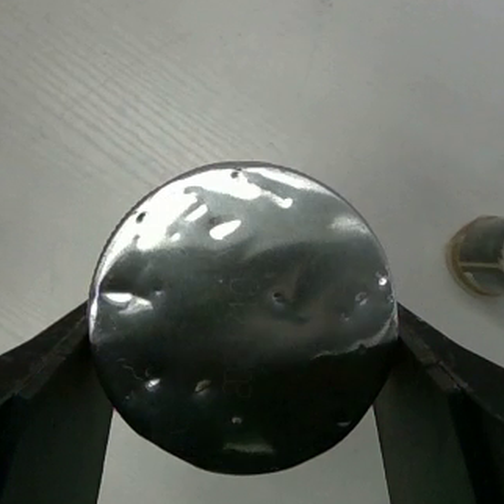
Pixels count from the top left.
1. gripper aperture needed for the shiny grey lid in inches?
2.2
